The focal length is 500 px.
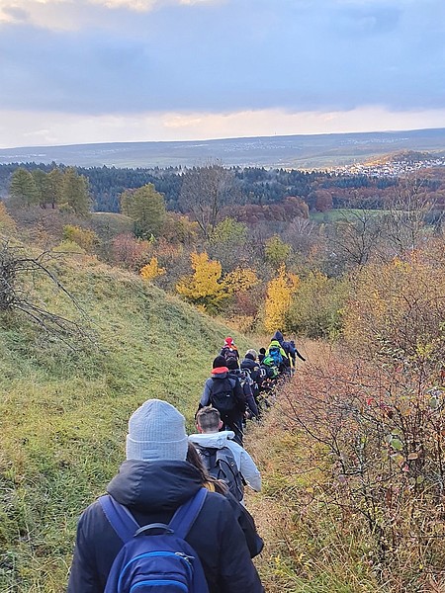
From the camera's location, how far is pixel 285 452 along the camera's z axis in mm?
7023

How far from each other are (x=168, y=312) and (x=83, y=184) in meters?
51.8

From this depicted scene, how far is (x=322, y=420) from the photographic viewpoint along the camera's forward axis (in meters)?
5.36

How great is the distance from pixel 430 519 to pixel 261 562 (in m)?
1.50

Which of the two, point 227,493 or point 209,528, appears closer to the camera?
point 209,528

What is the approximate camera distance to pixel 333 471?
15.3 feet

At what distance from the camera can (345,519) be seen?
4.35 metres

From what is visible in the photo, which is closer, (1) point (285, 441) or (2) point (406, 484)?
(2) point (406, 484)

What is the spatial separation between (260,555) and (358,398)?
1.75 metres

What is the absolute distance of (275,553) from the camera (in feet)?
14.8

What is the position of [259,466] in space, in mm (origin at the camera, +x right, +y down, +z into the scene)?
(519, 2389, 6992)

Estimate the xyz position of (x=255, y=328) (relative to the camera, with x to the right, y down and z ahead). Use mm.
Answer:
(1981, 1922, 29859)

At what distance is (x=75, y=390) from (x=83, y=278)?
8150 mm

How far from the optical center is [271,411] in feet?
31.0

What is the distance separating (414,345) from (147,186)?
55.9 m

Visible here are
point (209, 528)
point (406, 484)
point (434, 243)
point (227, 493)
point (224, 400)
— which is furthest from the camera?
point (434, 243)

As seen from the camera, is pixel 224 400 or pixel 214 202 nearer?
pixel 224 400

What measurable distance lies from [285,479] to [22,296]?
8.51 metres

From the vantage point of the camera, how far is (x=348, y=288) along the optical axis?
84.1ft

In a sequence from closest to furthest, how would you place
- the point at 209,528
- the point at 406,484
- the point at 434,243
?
the point at 209,528 → the point at 406,484 → the point at 434,243

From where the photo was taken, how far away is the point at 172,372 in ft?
39.9

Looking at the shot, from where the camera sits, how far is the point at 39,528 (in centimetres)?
504

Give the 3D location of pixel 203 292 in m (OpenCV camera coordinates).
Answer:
(-1.24, -0.29, 32.00)
